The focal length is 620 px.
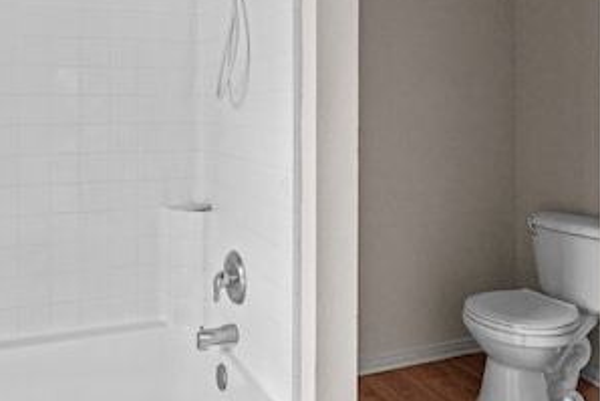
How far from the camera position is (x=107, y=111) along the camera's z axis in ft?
6.65

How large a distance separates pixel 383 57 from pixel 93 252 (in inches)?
59.0

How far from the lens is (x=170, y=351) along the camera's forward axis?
6.98ft

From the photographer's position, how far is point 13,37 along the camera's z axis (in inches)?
72.6

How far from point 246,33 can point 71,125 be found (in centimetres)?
69

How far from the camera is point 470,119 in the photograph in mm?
2996

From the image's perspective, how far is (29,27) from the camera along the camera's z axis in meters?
1.86

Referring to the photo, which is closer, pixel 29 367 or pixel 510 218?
pixel 29 367

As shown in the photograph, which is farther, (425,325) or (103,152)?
(425,325)

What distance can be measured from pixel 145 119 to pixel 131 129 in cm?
6

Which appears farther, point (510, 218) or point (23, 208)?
point (510, 218)

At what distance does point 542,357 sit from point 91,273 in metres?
1.61

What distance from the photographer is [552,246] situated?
2.81 m

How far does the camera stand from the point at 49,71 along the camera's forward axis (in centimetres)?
191

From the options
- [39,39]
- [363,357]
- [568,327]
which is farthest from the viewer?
[363,357]

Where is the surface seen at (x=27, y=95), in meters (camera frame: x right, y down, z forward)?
(-0.89, -0.33, 1.89)

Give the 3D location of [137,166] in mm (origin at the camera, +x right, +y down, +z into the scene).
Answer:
(-566, -118, 2107)

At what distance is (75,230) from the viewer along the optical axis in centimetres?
204

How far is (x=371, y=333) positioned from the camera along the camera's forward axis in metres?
2.92

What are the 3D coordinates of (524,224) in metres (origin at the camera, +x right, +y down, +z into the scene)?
(1.02, 0.09, 3.15)

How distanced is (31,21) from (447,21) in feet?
6.09

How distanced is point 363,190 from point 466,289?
0.73 meters

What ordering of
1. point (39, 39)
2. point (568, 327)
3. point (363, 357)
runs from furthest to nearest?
point (363, 357)
point (568, 327)
point (39, 39)
